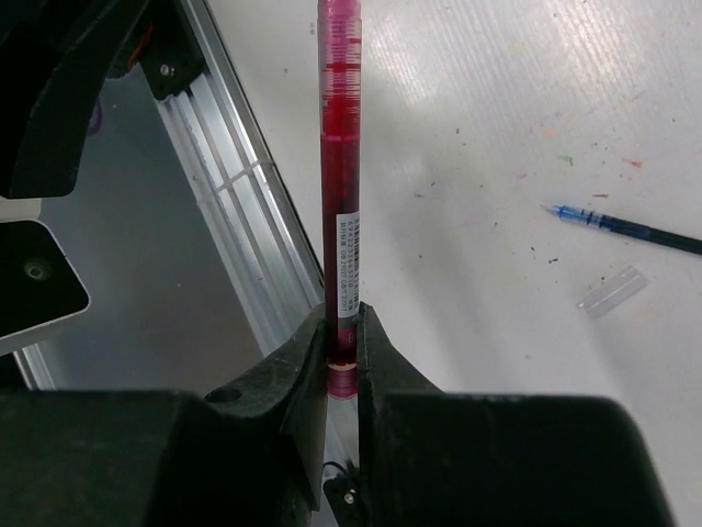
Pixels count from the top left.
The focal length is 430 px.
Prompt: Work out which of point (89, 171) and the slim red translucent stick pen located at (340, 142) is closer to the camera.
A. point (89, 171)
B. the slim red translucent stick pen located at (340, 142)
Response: B

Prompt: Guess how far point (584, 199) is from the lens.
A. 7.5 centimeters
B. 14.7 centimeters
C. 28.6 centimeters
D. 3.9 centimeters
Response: C

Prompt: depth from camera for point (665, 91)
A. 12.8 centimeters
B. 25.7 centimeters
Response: B

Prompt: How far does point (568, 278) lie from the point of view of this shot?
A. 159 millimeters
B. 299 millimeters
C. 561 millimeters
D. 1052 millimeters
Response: B

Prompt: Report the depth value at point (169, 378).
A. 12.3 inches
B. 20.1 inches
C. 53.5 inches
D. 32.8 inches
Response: B

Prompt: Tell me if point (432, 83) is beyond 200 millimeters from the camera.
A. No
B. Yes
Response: B

